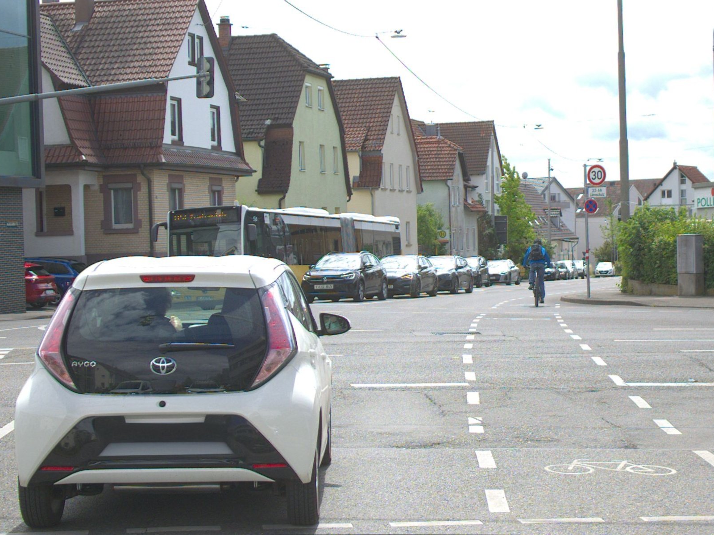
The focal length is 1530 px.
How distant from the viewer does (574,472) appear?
10.6 m

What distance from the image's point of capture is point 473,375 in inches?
688

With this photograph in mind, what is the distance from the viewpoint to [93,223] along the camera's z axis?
169ft

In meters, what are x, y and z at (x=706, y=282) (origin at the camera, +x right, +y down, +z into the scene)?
(8.84, 0.38, 38.53)

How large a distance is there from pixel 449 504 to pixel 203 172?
46585 mm

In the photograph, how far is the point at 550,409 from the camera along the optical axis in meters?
14.5

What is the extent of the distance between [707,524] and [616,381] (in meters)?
8.58

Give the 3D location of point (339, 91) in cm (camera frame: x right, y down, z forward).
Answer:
(-83, -811, 7085)

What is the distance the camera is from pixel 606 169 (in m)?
42.5

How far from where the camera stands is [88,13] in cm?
5656

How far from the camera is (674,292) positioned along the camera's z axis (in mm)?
41023

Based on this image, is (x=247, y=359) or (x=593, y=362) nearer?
(x=247, y=359)

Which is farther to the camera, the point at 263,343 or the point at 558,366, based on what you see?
the point at 558,366

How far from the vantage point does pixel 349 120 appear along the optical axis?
72355 millimetres

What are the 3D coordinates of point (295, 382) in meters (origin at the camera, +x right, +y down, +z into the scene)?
(-0.31, 0.58, 7.79)

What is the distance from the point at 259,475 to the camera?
7.63 metres

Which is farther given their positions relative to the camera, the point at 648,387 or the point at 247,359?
the point at 648,387

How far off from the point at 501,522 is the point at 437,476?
5.33ft

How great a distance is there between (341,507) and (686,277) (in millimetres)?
32312

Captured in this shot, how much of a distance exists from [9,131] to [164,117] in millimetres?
10943

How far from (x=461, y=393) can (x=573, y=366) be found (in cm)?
328

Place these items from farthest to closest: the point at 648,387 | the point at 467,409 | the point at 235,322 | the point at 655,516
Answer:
the point at 648,387, the point at 467,409, the point at 655,516, the point at 235,322

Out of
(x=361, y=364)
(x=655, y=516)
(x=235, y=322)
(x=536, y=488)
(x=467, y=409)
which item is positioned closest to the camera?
(x=235, y=322)
